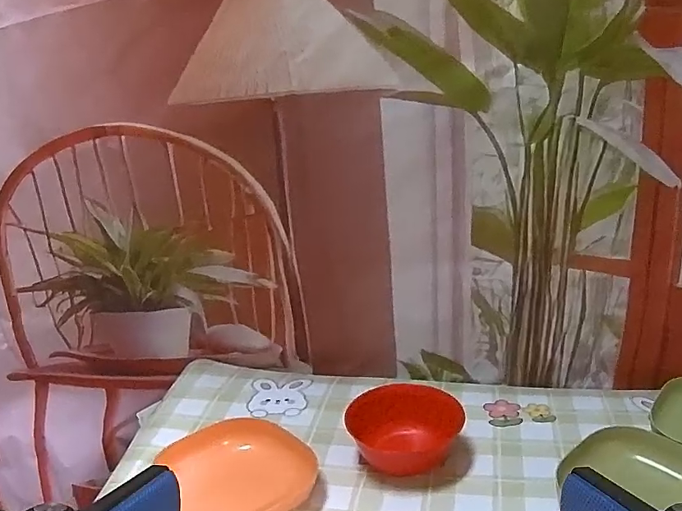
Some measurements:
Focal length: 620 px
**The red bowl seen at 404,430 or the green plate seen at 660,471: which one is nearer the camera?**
The green plate is nearer.

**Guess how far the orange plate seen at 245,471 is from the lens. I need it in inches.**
That's 23.5 in.

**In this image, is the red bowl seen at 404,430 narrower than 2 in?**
No.

